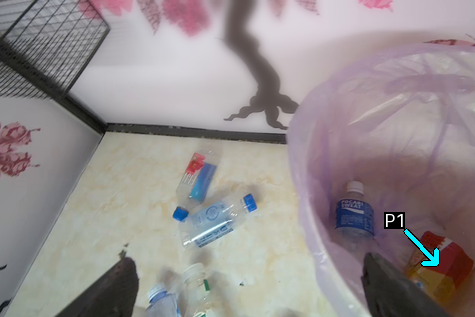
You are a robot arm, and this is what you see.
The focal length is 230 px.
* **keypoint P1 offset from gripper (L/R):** 10.9 inches to the right.
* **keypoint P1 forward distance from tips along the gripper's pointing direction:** 6.2 inches.
